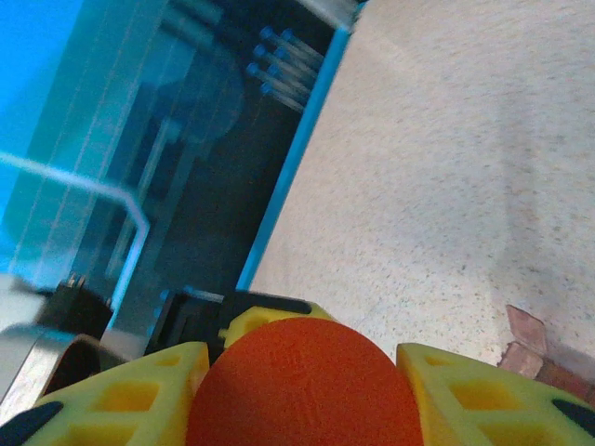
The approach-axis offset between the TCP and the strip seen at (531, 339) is 12.9 cm.
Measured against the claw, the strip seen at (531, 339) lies right.
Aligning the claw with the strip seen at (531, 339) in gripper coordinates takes 16.5 cm to the right and 11.6 cm down.
